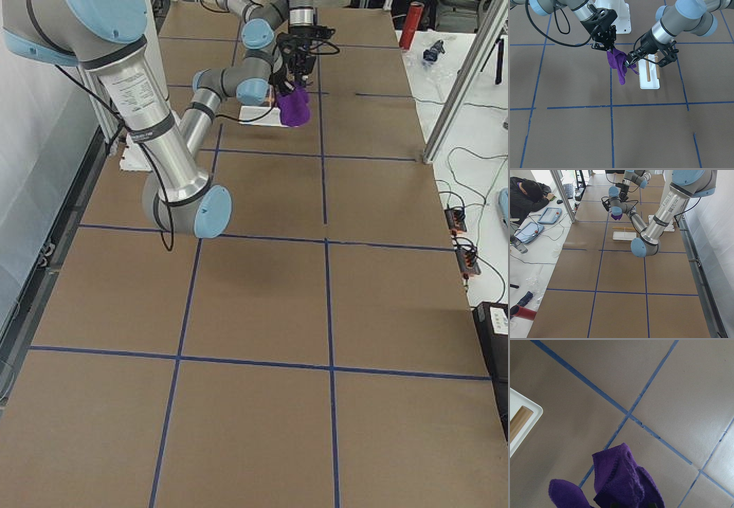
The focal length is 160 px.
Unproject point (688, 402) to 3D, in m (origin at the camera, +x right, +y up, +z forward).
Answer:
(0.195, 0.066, 0.479)

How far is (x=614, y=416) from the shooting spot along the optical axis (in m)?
0.379

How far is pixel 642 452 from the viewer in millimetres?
445

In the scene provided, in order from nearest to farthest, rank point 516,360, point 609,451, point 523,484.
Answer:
point 609,451 → point 516,360 → point 523,484

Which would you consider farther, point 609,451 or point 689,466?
point 689,466

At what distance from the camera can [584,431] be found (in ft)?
1.160

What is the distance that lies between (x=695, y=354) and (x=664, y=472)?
0.356 meters

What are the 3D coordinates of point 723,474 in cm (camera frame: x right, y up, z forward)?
(42.9, -21.1, 69.0)

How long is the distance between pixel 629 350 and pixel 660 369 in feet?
0.318

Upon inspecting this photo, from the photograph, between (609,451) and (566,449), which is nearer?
(609,451)

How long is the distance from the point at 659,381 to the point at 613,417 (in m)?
0.152

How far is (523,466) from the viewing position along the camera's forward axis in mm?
315

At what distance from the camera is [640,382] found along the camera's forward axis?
15.24 inches

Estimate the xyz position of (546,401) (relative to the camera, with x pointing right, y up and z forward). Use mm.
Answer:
(-142, 43, 304)

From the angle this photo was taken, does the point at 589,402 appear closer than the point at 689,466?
Yes

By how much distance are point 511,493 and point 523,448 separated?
95 mm

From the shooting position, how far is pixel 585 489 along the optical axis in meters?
0.392

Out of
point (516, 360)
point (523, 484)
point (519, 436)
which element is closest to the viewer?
point (516, 360)

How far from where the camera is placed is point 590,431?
1.183 ft

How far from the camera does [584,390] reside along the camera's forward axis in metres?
0.332

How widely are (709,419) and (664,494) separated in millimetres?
294

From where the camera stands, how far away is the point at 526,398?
28.7 centimetres

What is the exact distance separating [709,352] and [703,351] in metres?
0.027
